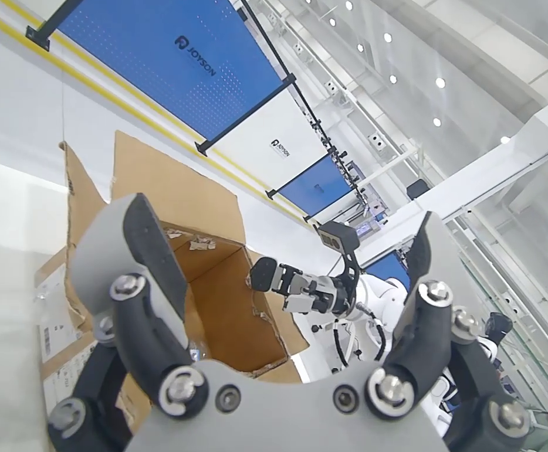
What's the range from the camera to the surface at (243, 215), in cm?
293.2cm.
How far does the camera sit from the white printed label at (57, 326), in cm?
35.9cm.
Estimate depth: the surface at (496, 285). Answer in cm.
793.1cm.
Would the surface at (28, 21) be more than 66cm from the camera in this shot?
Yep.
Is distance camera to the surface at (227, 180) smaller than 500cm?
Yep.
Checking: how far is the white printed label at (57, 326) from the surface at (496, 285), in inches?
406.9in.
